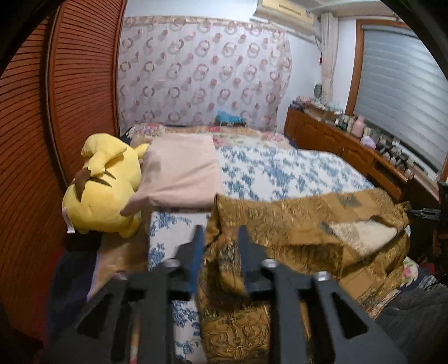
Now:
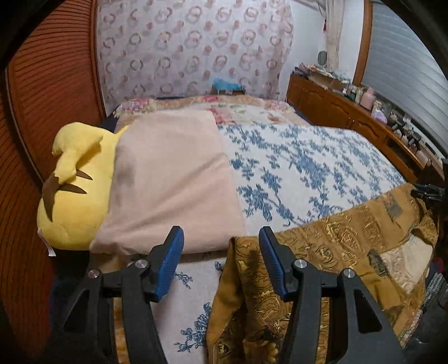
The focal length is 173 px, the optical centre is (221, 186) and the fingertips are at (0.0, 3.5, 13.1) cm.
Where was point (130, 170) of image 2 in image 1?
[158, 164]
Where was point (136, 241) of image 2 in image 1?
[161, 196]
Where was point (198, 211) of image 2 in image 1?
[198, 186]
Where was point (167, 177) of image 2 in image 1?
[181, 168]
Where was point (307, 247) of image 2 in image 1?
[263, 208]
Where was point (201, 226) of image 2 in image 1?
[199, 193]
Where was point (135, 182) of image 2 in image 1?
[161, 169]
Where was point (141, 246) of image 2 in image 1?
[163, 199]
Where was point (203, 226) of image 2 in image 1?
[200, 193]
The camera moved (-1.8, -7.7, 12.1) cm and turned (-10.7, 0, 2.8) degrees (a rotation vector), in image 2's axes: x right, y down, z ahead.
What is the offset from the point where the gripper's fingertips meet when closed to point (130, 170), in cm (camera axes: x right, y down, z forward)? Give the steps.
Same point in image 1: (158, 164)
Lens distortion: significant, but it mostly cancels in the depth
Corrected for the turn = (158, 164) rotated by (10.7, 0, -2.8) degrees = (154, 133)
Disparity in y = 133 - 170 = -37 px
Pixels from centre = 133 - 186 = -53 px
Depth = (focal length × move down - pixels from centre × move ahead) / disparity = (173 × (-7.7) - (-53) × 12.1) / (-37) = (-1332.1 - (-641.3)) / (-37) = -690.8 / (-37) = 18.7 cm
Right of the camera ≈ -11.1 cm
Down from the camera ≈ -1.8 cm
Offset = (right, down, depth) - fingertips = (-11.1, -1.8, 18.7) - (0.0, 3.5, 13.1) = (-11.1, -5.3, 5.6) cm
Is that point where the fingertips would close? no
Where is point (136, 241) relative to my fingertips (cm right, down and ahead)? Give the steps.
Same point in image 1: (161, 196)
Lens distortion: too large to triangulate
Estimated depth ≈ 13.7 cm
Right of the camera ≈ -7.7 cm
Down from the camera ≈ 5.0 cm
Offset = (right, down, depth) - fingertips = (-7.7, 5.0, 13.7) - (0.0, 3.5, 13.1) = (-7.7, 1.5, 0.6) cm
Is that point where the fingertips would close? no
